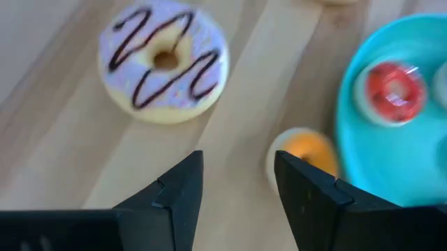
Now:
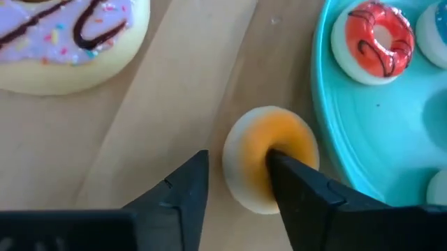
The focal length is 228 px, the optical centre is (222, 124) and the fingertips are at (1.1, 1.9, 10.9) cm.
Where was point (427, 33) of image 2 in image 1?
[440, 86]
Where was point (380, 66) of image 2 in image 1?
[392, 113]
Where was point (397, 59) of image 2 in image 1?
[406, 109]
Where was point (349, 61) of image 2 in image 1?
[367, 107]
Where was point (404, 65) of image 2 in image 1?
[413, 114]
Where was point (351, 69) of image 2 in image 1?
[368, 113]
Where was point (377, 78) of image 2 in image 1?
[390, 122]
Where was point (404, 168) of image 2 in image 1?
[412, 194]
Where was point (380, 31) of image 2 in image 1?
[394, 86]
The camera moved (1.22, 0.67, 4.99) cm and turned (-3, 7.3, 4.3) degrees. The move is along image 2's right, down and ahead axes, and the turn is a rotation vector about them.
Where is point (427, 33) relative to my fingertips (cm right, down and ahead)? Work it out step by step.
In image 1: (440, 86)
Lens distortion: small
With the camera's turn undone = (440, 86) rotated by (3, -7.3, -4.3) degrees = (389, 64)
Disparity in x = 389 - 427 = -38 px
Pixels from centre = 389 - 222 = 167 px
Depth = (focal length * move right - pixels from centre * move ahead) / disparity = (228 * 1.22 - 167 * 4.99) / (-38) = (278.16 - 833.33) / (-38) = -555.17 / (-38) = 14.6 cm
Right of the camera ~ 13.3 cm
Down from the camera ~ -5.9 cm
From the fingertips = (right, down, depth) - fingertips = (13.3, -5.9, 14.6) - (1.1, 1.9, 10.9) = (12.2, -7.8, 3.7) cm
Between the fingers? no
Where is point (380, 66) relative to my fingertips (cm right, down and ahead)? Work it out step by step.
In image 1: (392, 113)
Lens distortion: small
With the camera's turn undone = (392, 113) rotated by (3, -7.3, -4.3) degrees = (350, 92)
Disparity in x = 350 - 380 = -30 px
Pixels from centre = 350 - 222 = 128 px
Depth = (focal length * move right - pixels from centre * move ahead) / disparity = (228 * 1.22 - 128 * 4.99) / (-30) = (278.16 - 638.72) / (-30) = -360.56 / (-30) = 12.0 cm
Right of the camera = (x - centre x) * depth / focal length = (380 - 222) * 12.0 / 228 = 8.3 cm
Down from the camera = (y - centre y) * depth / focal length = (66 - 124) * 12.0 / 228 = -3.1 cm
From the fingertips = (right, down, depth) - fingertips = (8.3, -3.1, 12.0) - (1.1, 1.9, 10.9) = (7.2, -5.0, 1.1) cm
Between the fingers? no
